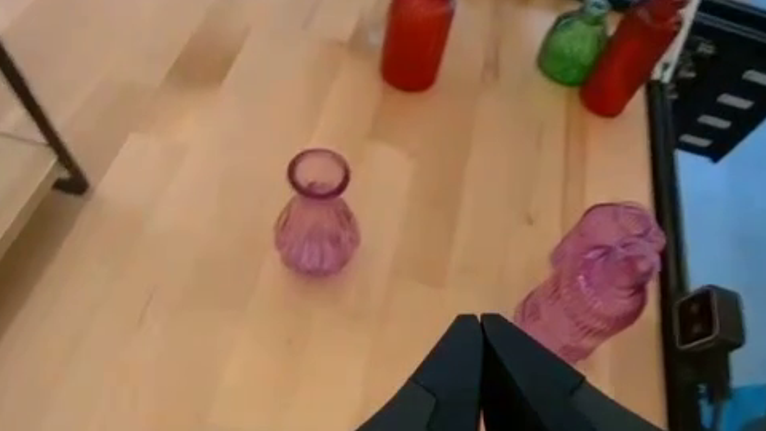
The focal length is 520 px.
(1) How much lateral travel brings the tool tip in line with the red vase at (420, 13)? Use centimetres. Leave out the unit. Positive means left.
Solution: 1.8
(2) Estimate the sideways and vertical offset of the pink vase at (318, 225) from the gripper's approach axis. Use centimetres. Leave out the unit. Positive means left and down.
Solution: (8.3, 4.9)
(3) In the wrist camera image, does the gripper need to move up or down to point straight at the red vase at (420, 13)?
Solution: up
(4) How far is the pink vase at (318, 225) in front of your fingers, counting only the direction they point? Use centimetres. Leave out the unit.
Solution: 22.8
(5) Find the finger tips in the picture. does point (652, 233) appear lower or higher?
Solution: higher
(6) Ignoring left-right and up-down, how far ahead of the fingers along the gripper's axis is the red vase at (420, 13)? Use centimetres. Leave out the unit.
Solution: 38.9
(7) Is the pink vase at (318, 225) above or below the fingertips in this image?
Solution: above
